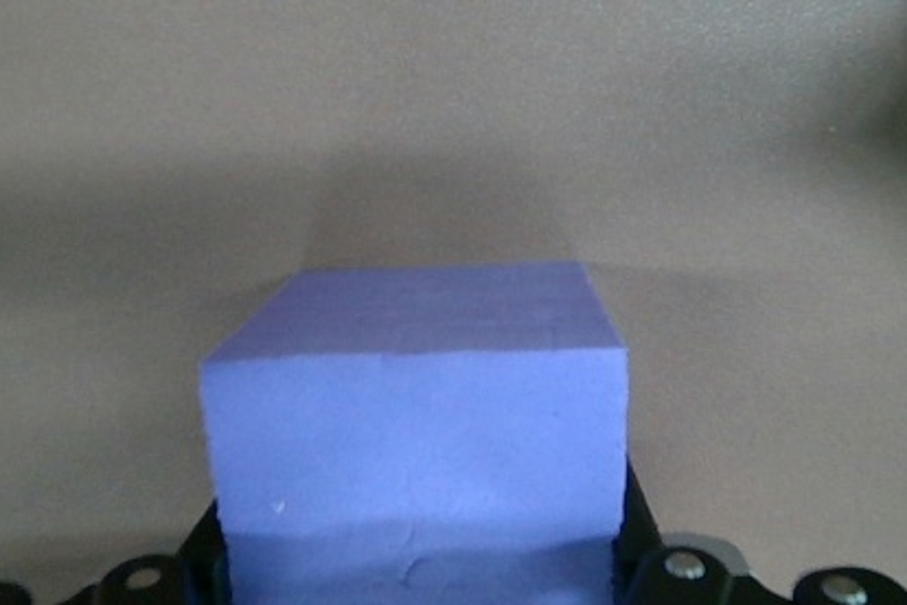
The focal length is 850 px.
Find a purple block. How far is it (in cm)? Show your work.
Position in the image: (415, 424)
Edges: (215, 481), (623, 481)
Apparent span = 623 - 215 = 408 px
True span ≈ 5.7 cm
Distance = focal length · true span / apparent span = 850 · 5.7 / 408 = 11.9 cm
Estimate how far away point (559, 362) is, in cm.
11.5
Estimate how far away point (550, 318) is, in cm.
13.2
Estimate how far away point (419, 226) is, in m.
0.176
